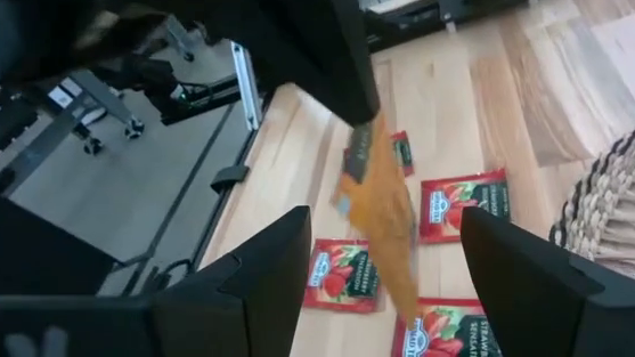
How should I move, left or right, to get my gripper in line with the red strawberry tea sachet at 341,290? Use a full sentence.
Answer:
The red strawberry tea sachet at 341,290 lies to the gripper's left.
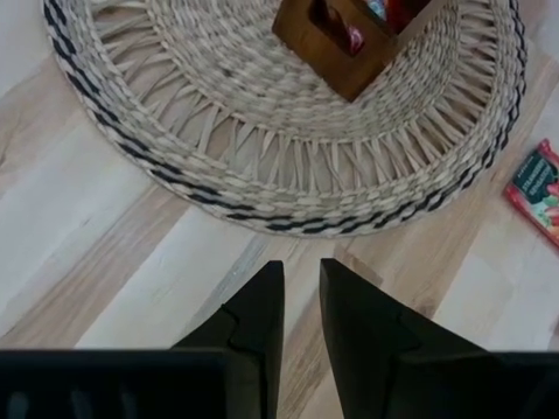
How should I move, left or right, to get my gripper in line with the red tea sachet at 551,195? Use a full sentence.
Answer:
The red tea sachet at 551,195 lies to the gripper's right.
